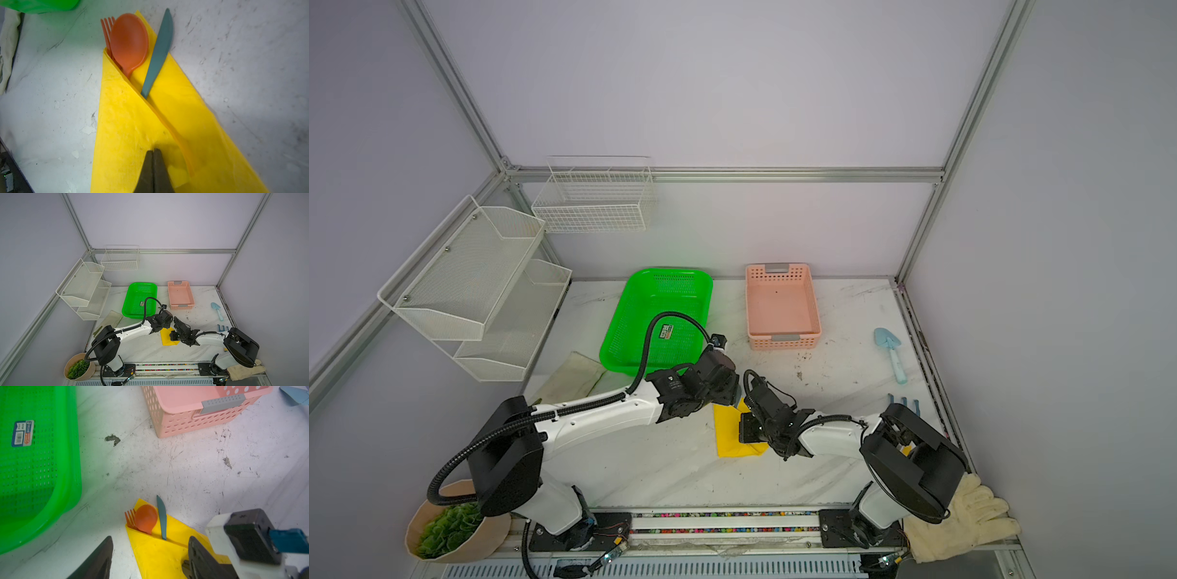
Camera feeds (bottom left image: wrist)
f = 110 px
forward distance from the fingertips along the approach axis to the green basket at pixel <71, 473> (centimeters) = 4.7
the green basket at pixel <71, 473> horizontal offset from tool tip (centimeters; positive means right) = -8.4
EE-frame vertical error the green basket at pixel <71, 473> (centimeters; positive means up) = 4.2
